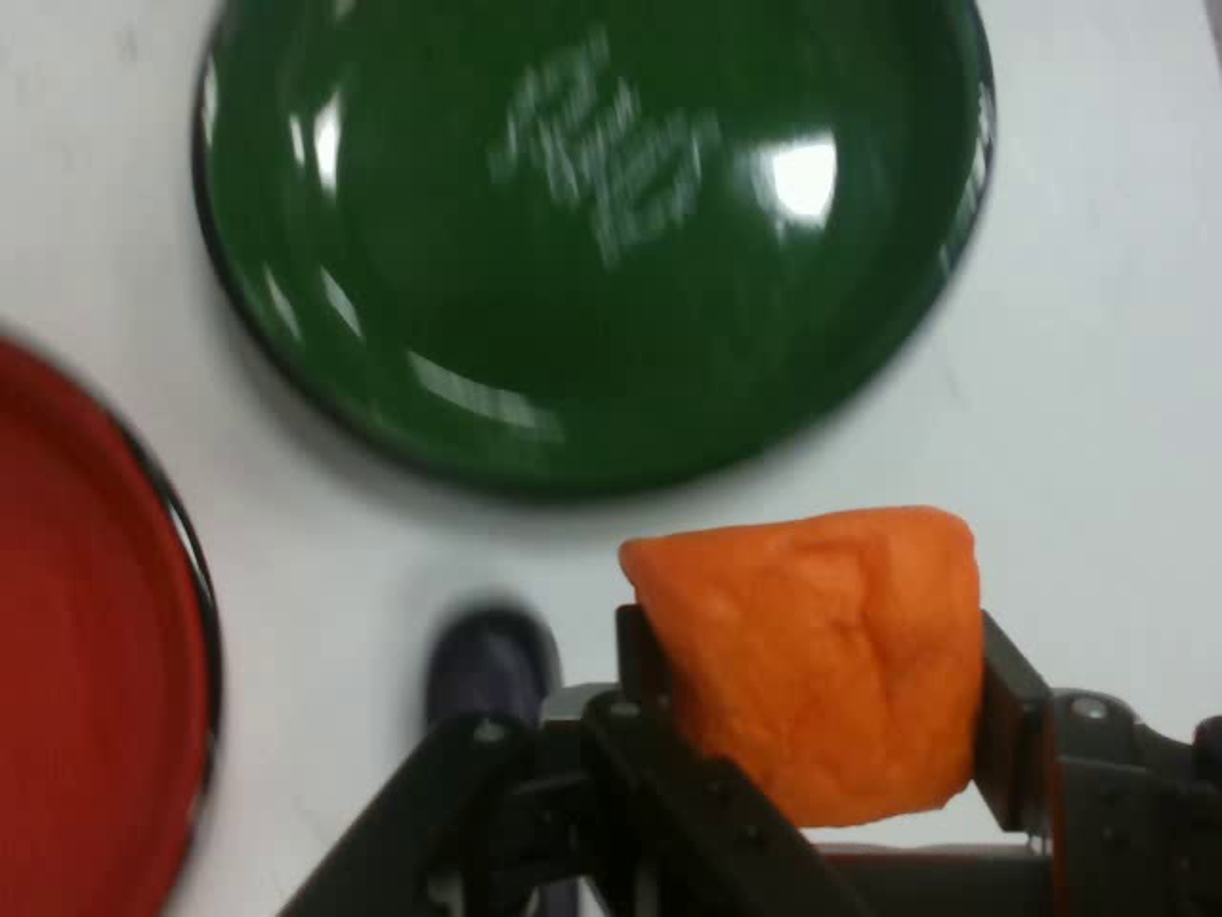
Which side of centre would the red plate @ <107, 625> appear on in a copy of this photo wrongly mirrored left-to-right once, right or left?
(1) right
(2) left
1
Would a gripper nudging the red plate @ <107, 625> straight to the image's closest side edge push it left or right?
(1) left
(2) right
1
